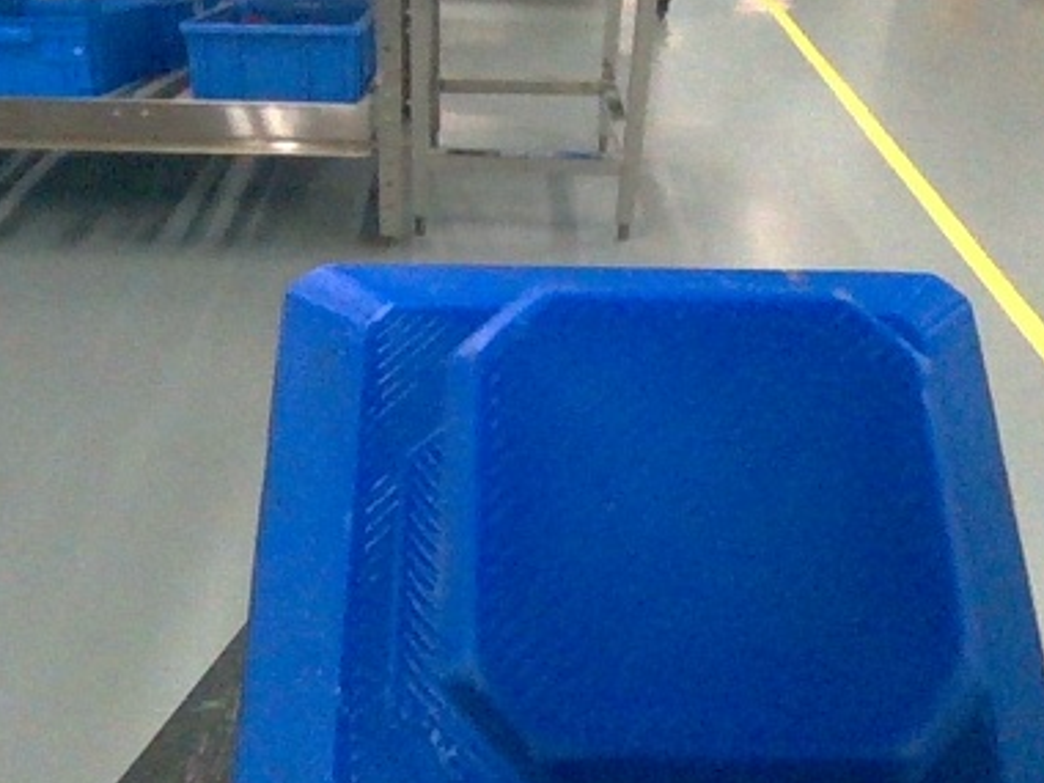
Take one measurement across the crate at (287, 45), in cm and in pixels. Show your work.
Actual size ≈ 35.8 cm
Endpoints: (190, 45), (372, 45)
Apparent size = 372 - 190 = 182 px
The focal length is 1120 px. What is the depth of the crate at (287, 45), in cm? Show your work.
Distance = focal length * actual size / apparent size = 1120 * 35.8 / 182 = 220.3 cm
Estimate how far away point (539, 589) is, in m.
0.061
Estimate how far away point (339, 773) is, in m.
0.060
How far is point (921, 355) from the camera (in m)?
0.067
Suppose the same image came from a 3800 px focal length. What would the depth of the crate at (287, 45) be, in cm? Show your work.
Distance = focal length * actual size / apparent size = 3800 * 35.8 / 182 = 747.5 cm
